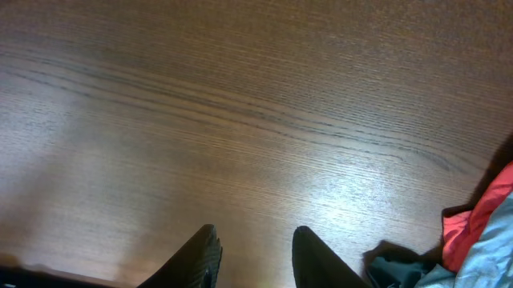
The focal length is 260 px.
Q: To point directly at the light grey-blue garment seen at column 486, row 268, which way does the arm need to shift in the wrist camera view, upward or downward?
A: Down.
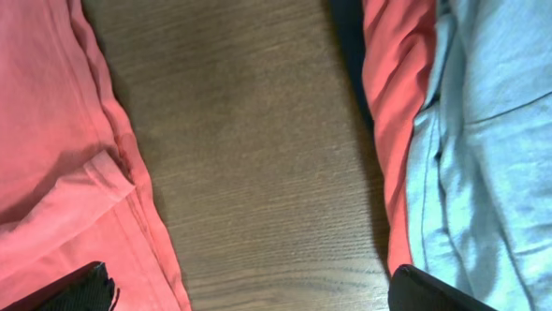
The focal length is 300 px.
Q: To point directly at the light grey-blue garment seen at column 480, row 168, which way does the arm need to shift in the wrist camera view, upward or downward?
A: Up.
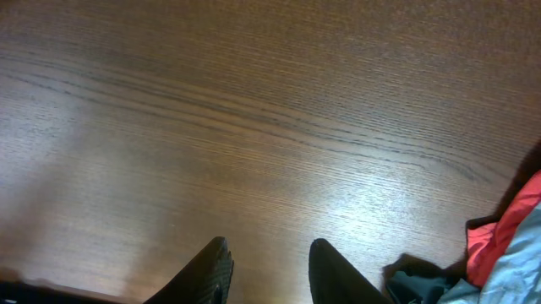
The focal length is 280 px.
Q: To point directly at the light grey-blue garment seen at column 511, row 286, which way does the arm need to shift in the wrist camera view, upward or downward?
A: Down.
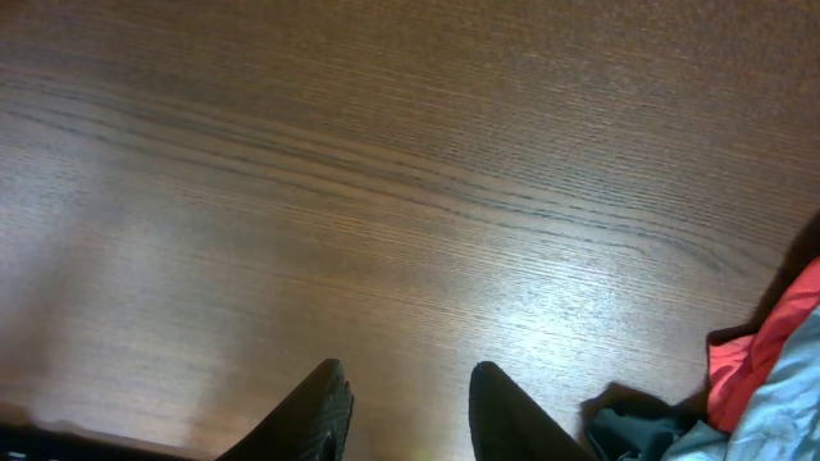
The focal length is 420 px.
Q: To point directly at the light grey-blue garment seen at column 775, row 434, which way does the arm need to shift in the wrist camera view, upward or downward?
A: Down.
